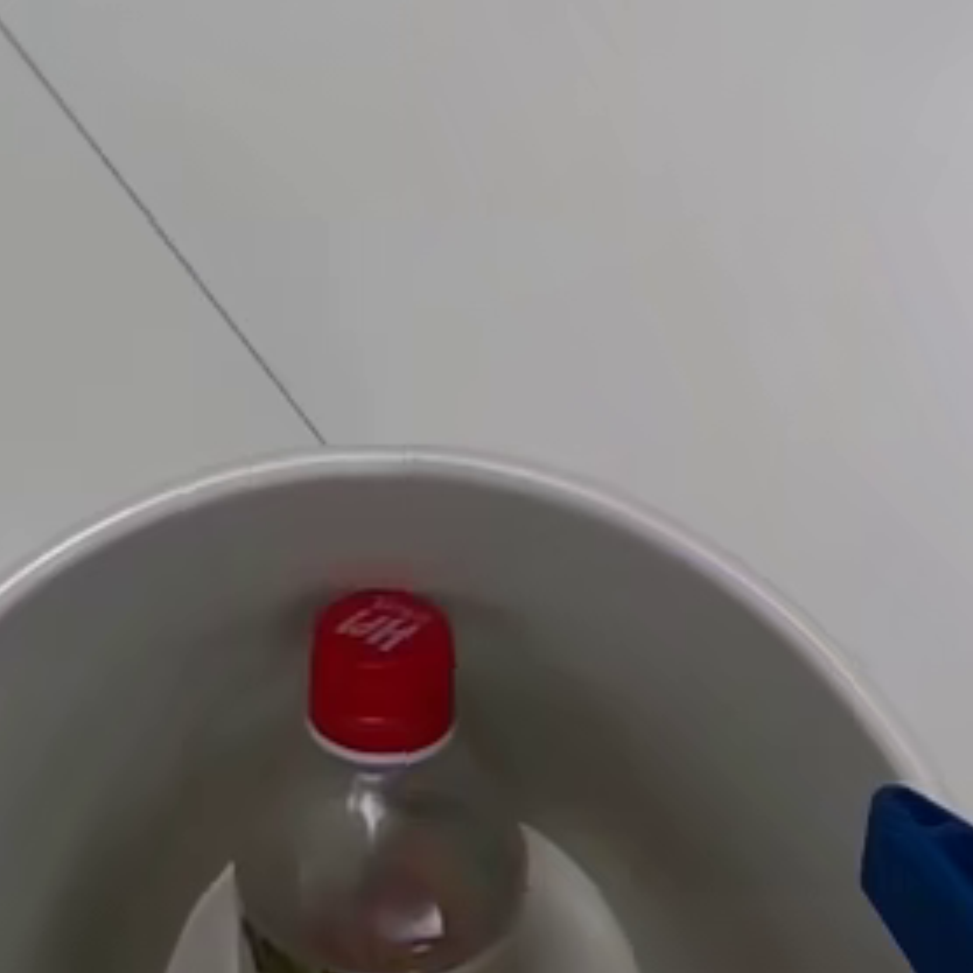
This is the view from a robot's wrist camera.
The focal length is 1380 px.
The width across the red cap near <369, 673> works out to 3.0 centimeters.
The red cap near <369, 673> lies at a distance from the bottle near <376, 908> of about 5.5 centimeters.
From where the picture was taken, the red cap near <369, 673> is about 28.7 centimeters away.
